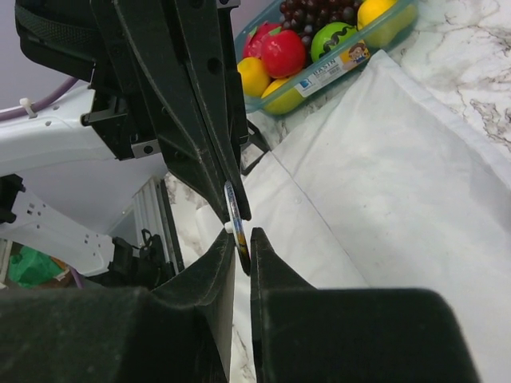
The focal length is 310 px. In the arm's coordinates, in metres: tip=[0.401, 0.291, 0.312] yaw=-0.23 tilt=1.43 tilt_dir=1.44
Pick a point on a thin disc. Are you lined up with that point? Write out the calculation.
Thin disc: at (231, 209)
Where the gripper would land, going straight down: (244, 234)
Error right in the image ≈ 0.001 m
Error up in the image ≈ 0.008 m
Image right, in the arm's axes = (cos(yaw), sin(yaw)) = (cos(-0.23), sin(-0.23)) = (0.974, -0.228)
Image up, in the arm's axes = (-sin(yaw), cos(yaw)) = (0.228, 0.974)
Move = error right × image right + error up × image up = 0.001 × (0.974, -0.228) + 0.008 × (0.228, 0.974) = (0.003, 0.008) m
New position = tip + move = (0.401, 0.291) + (0.003, 0.008) = (0.404, 0.299) m
Length of the move = √(0.003² + 0.008²) = 0.009 m
Lined up (within 0.02 m)? 0.009 < 0.02, so yes
